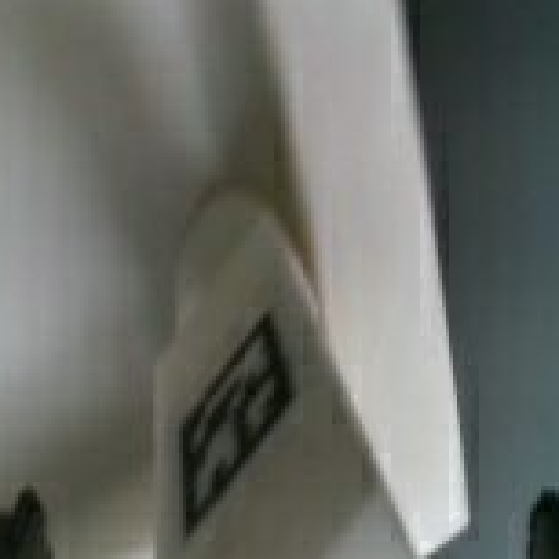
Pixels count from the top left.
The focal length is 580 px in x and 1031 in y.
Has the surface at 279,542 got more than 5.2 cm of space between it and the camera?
Yes

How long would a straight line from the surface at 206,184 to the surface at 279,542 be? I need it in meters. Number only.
0.087

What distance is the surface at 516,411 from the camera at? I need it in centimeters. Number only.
18.3

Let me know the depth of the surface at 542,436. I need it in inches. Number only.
7.3

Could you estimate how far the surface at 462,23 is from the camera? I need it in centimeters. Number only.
15.9

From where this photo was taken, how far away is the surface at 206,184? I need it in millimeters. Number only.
151

